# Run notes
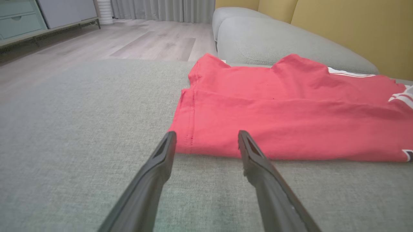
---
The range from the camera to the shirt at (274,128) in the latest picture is 15.7 cm.
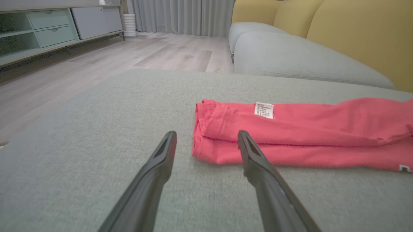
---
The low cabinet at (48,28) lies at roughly 135.3 cm from the camera.
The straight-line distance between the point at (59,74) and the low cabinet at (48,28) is 50.4 cm.
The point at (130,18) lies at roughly 261.2 cm from the camera.
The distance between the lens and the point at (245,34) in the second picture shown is 129.7 cm.
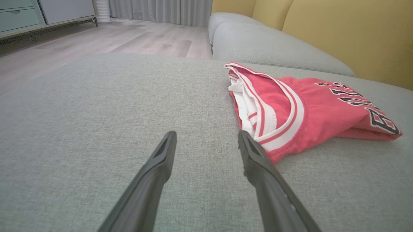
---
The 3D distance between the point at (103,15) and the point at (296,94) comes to 335.7 cm.
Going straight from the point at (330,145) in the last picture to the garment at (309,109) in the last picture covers 5.0 cm.
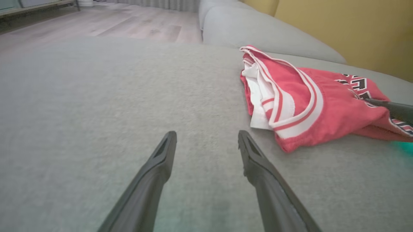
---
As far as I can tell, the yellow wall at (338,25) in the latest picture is 72.8 cm from the camera.
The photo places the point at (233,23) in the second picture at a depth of 243.8 cm.
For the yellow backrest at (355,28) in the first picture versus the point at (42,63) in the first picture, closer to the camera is the yellow backrest at (355,28) in the first picture.
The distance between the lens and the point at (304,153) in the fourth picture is 15.8 cm.
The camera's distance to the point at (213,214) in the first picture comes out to 11.4 cm.
